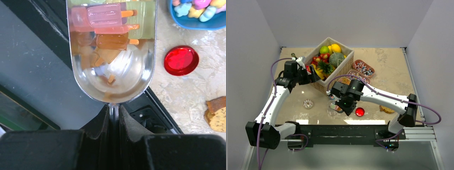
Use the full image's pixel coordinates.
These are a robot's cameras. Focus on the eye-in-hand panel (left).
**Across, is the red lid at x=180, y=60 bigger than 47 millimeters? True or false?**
True

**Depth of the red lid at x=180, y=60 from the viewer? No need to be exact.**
About 28 centimeters

